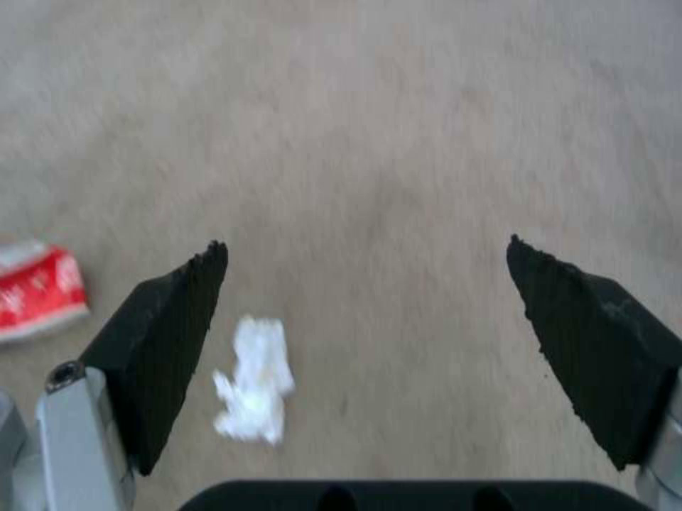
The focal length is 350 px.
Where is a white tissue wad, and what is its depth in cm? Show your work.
Position in the image: (254, 379)
Edge pixels: (213, 372), (294, 385)
Apparent size = sqrt((294 - 213)^2 + (385 - 372)^2) = 82 px
Physical size ≈ 10.2 cm
Distance = focal length * physical size / apparent size = 350 * 10.2 / 82 = 43.5 cm
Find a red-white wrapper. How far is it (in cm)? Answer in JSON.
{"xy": [35, 290], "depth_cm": 46.0}
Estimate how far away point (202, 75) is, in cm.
72.9
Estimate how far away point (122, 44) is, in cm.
80.1
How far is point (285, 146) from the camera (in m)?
0.620
